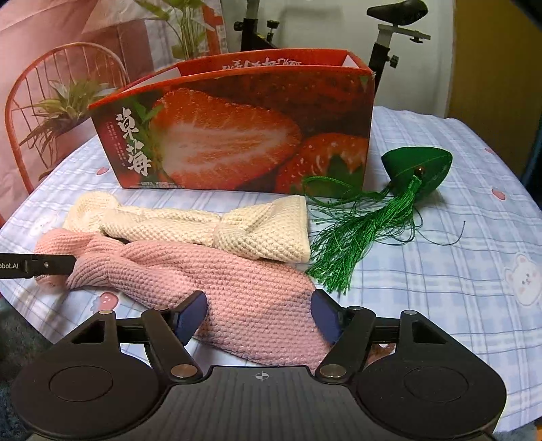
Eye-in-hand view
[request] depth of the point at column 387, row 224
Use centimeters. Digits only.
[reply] 20.0
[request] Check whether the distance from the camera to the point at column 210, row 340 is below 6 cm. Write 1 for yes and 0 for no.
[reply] 0
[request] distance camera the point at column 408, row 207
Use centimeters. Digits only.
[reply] 19.9
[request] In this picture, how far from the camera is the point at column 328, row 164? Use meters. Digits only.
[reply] 0.218
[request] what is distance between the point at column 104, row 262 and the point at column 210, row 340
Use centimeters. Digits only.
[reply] 11.5
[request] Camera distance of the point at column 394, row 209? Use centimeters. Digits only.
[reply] 20.1
